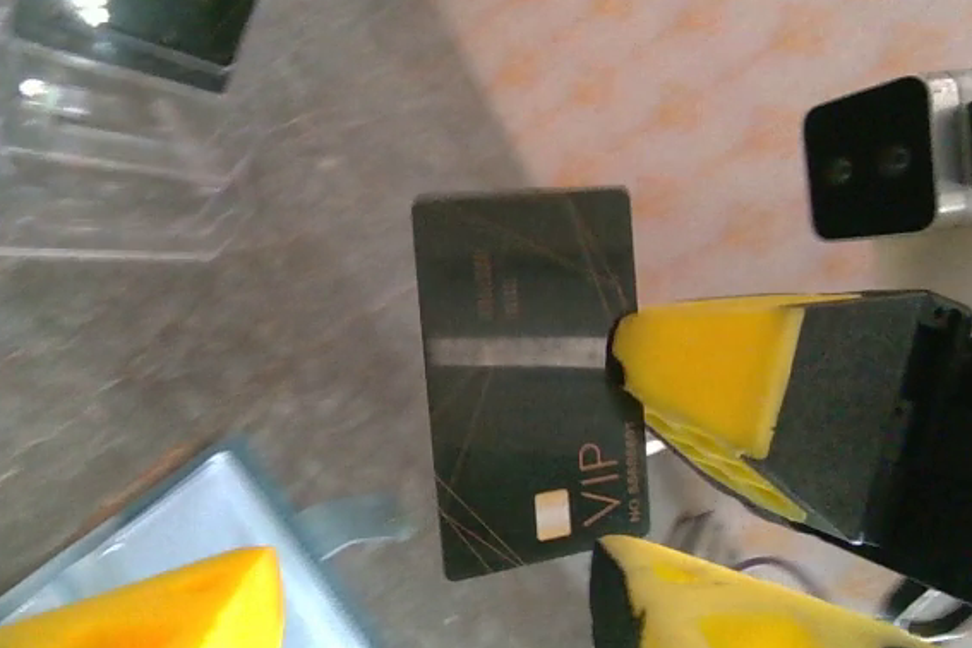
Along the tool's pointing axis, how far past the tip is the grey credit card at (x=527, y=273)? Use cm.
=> 7.1
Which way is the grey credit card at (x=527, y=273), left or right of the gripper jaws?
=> right
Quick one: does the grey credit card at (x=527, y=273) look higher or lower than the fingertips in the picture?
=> higher
